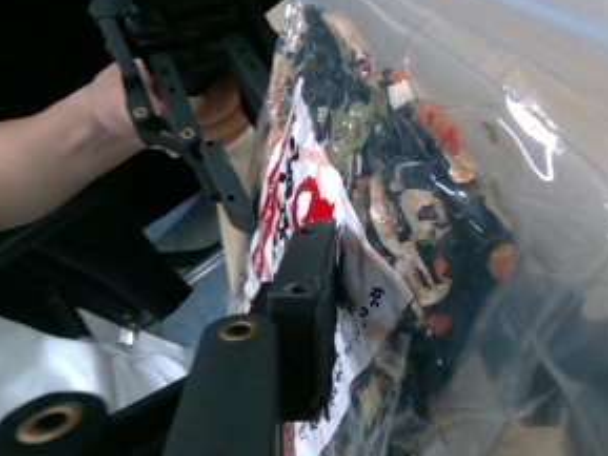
[INFO] point (80,135) camera distance: 0.405 meters.
[INFO] point (232,146) camera distance: 0.398 meters.
[INFO] point (87,223) camera distance: 0.520 meters.
[INFO] point (53,169) camera distance: 0.440 meters.
[INFO] point (236,263) camera distance: 0.302 meters.
